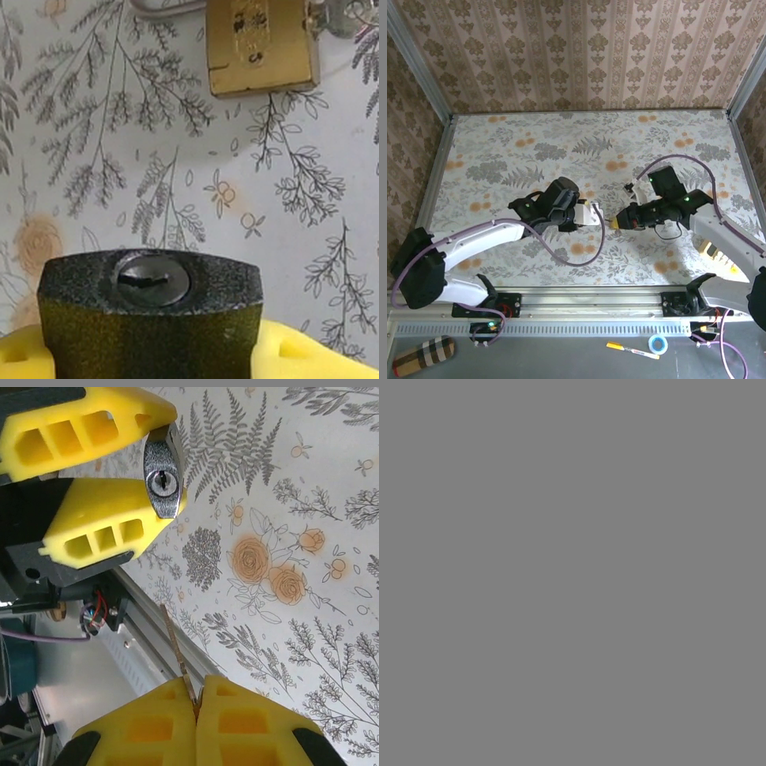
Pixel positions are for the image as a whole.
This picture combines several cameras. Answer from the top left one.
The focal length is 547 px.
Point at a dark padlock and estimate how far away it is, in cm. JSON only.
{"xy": [150, 341], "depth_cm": 7.5}
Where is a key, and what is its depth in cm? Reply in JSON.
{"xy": [346, 8], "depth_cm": 19.7}
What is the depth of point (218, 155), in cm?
22.2
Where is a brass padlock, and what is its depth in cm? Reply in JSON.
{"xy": [258, 32], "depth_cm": 20.1}
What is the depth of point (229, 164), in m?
0.220
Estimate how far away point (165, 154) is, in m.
0.234
